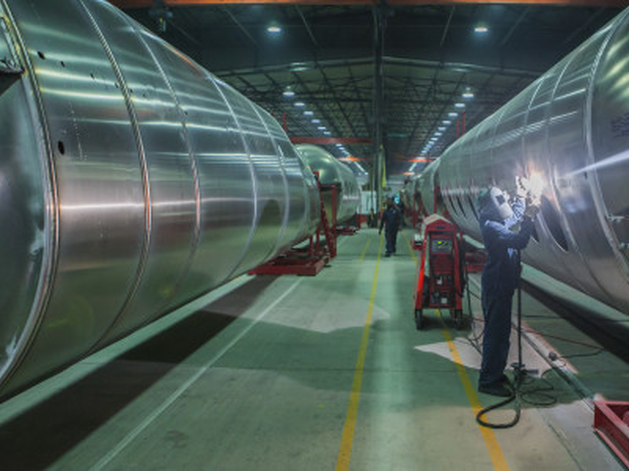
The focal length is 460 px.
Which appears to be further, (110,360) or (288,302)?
(288,302)

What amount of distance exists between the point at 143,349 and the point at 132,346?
0.19 metres

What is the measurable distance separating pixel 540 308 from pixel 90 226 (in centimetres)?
674

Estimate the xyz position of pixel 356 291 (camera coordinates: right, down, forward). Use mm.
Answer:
(811, 1068, 8856)

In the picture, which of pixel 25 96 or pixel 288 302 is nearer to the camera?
pixel 25 96

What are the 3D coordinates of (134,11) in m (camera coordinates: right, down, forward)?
(-5.20, -6.51, 13.90)

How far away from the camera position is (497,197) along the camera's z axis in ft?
14.1

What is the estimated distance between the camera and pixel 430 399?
13.5ft

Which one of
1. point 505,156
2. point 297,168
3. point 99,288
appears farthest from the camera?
point 297,168

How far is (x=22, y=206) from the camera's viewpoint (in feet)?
6.80

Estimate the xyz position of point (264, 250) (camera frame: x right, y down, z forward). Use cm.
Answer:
(-62, 19, 600)

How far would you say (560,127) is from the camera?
3.58m

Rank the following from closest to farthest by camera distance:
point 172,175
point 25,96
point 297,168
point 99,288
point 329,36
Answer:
point 25,96, point 99,288, point 172,175, point 297,168, point 329,36

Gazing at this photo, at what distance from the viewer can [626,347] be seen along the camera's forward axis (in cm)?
518

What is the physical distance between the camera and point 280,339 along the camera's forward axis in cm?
598

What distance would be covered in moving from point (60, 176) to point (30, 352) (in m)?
0.81

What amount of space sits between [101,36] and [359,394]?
11.4 feet

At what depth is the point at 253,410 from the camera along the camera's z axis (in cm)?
404

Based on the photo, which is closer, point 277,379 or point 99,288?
point 99,288

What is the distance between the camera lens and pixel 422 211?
17768 millimetres

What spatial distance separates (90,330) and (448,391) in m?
3.11

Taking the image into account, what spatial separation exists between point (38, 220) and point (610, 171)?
10.5 ft

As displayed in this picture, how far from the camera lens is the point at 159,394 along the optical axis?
443 centimetres
